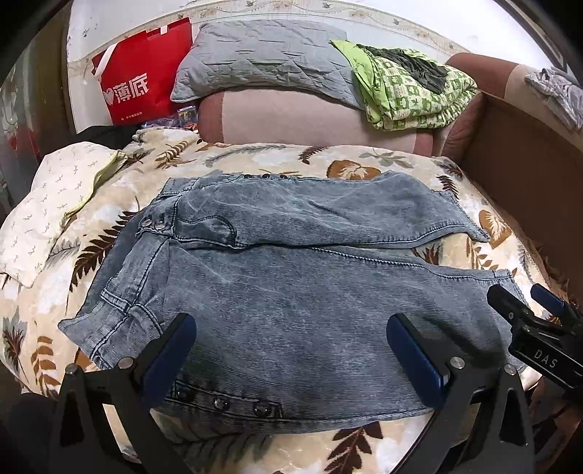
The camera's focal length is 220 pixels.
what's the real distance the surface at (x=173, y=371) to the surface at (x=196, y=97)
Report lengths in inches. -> 29.2 inches
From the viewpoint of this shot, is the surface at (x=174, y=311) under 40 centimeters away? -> yes
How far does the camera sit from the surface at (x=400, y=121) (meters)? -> 0.511 meters
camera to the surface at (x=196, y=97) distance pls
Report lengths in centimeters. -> 53.4 centimeters
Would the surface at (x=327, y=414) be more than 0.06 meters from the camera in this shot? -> yes
